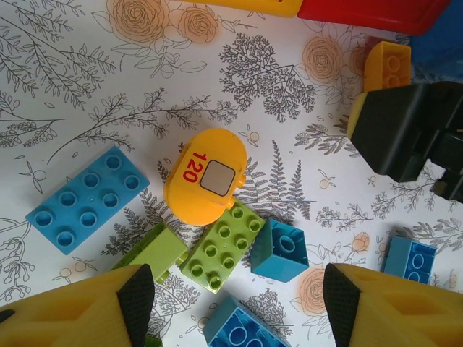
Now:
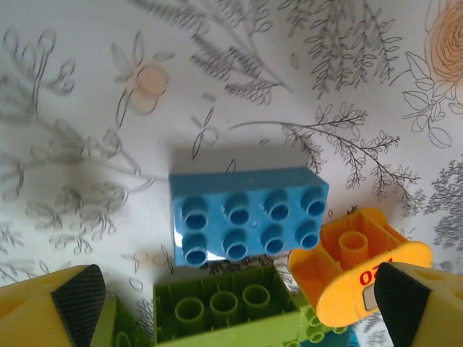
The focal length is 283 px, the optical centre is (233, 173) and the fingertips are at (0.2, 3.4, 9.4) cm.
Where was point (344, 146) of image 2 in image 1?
[129, 119]
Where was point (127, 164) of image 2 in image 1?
[8, 224]
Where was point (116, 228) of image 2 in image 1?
[33, 264]
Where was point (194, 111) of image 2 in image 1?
[18, 169]
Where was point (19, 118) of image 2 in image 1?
out of view
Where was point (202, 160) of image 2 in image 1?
[47, 190]
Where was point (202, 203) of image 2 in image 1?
[43, 208]
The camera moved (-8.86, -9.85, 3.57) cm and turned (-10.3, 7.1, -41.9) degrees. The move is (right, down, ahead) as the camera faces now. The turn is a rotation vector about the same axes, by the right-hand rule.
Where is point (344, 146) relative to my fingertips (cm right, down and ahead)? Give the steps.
Same point in image 1: (129, 119)
Lens distortion: small
Corrected for the turn = (129, 119) rotated by (10.3, -7.1, 41.9) degrees = (172, -13)
Parallax in x = 172 - 344 = -172 px
Pixels from centre = 172 - 233 = -61 px
Depth = (focal length × move right - pixels from centre × move ahead) / parallax = (283 × (-8.86) - (-61) × 3.57) / (-172) = (-2507.38 - (-217.77)) / (-172) = -2289.61 / (-172) = 13.3 cm
Right of the camera = (x - centre x) × depth / focal length = (344 - 233) × 13.3 / 283 = 5.2 cm
Down from the camera = (y - centre y) × depth / focal length = (146 - 173) × 13.3 / 283 = -1.3 cm
Offset = (right, down, depth) - fingertips = (5.2, -1.3, 13.3) - (0.2, 3.4, 9.4) = (5.0, -4.7, 3.9) cm
Between the fingers? no
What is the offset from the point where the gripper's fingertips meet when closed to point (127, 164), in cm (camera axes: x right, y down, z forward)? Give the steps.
Same point in image 1: (8, 224)
Lens distortion: small
Corrected for the turn = (8, 224) rotated by (10.3, -7.1, 41.9) degrees = (-16, -22)
Parallax in y = -22 - 164 = -186 px
Pixels from centre = -22 - 173 = -195 px
Depth = (focal length × move down - pixels from centre × move ahead) / parallax = (283 × (-9.85) - (-195) × 3.57) / (-186) = (-2787.55 - (-696.15)) / (-186) = -2091.4 / (-186) = 11.2 cm
Right of the camera = (x - centre x) × depth / focal length = (127 - 233) × 11.2 / 283 = -4.2 cm
Down from the camera = (y - centre y) × depth / focal length = (164 - 173) × 11.2 / 283 = -0.4 cm
Offset = (right, down, depth) - fingertips = (-4.2, -0.4, 11.2) - (0.2, 3.4, 9.4) = (-4.4, -3.8, 1.8) cm
Between the fingers? no
